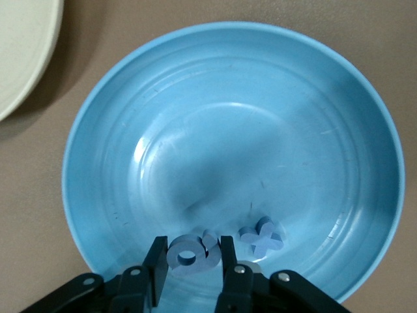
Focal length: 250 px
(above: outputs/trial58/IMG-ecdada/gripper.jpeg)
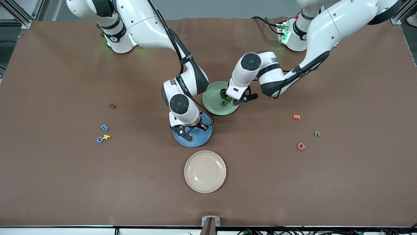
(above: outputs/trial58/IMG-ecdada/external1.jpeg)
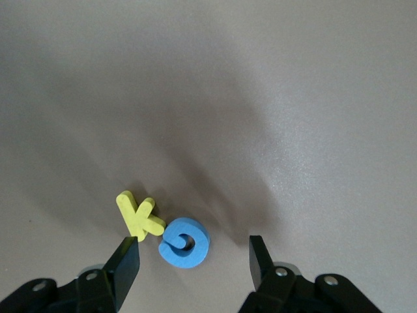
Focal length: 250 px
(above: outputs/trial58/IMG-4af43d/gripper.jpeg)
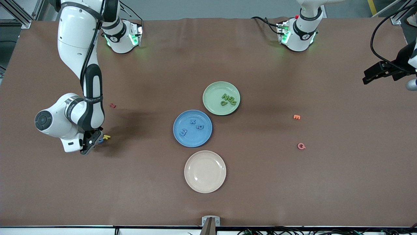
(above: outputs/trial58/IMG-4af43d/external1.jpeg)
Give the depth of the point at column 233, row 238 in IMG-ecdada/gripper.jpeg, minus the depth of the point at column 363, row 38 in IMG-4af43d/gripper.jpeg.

3.3 centimeters

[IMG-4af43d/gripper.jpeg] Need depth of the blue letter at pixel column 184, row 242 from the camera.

around 15.8 centimeters

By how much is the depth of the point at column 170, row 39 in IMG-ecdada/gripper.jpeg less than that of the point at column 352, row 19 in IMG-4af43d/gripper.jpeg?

2.1 centimeters

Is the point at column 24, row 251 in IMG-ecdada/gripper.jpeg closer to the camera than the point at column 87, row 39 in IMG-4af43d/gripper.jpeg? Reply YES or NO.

NO

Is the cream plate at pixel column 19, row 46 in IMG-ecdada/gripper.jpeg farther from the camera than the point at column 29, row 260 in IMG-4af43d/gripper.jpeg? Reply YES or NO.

NO

